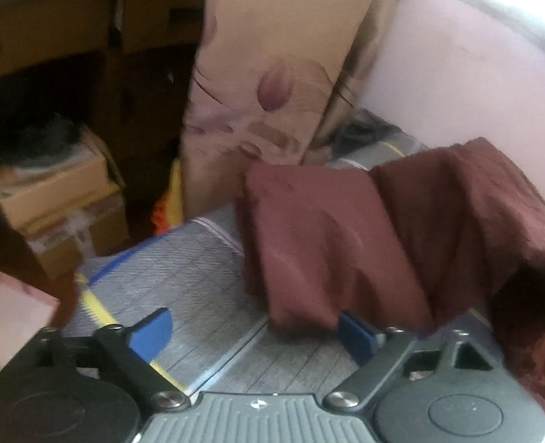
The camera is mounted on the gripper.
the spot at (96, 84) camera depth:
523 mm
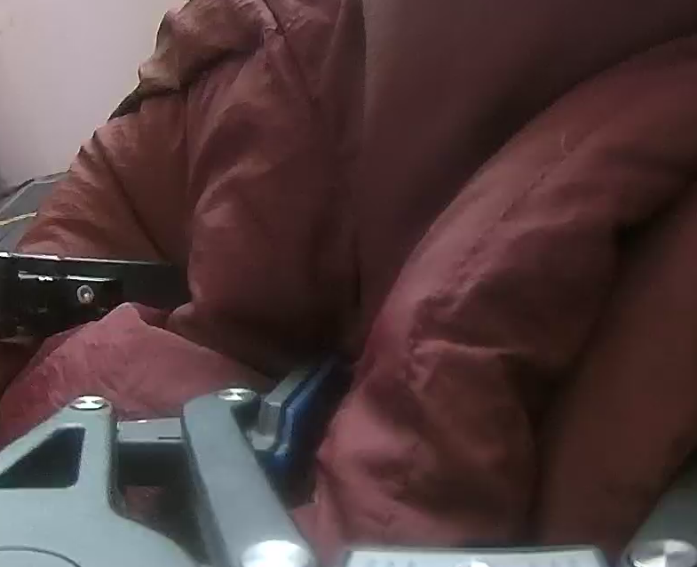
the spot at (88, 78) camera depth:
798 mm
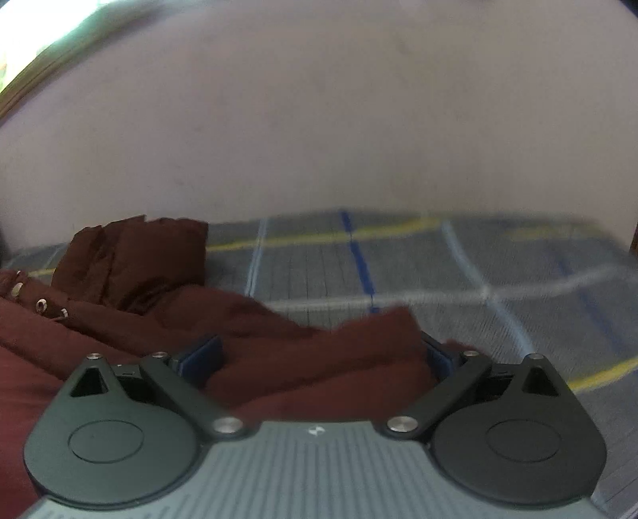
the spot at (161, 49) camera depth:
276 mm
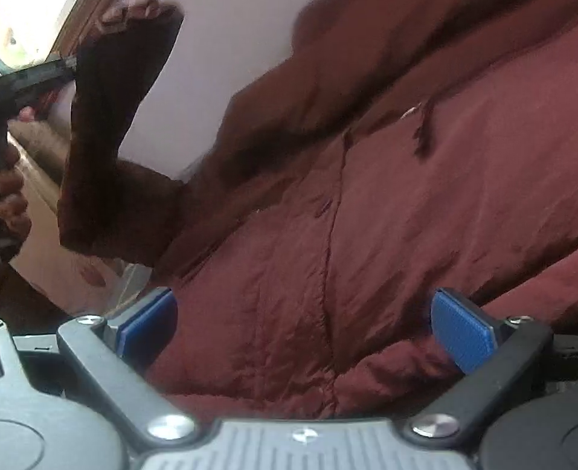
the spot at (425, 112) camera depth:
223 mm
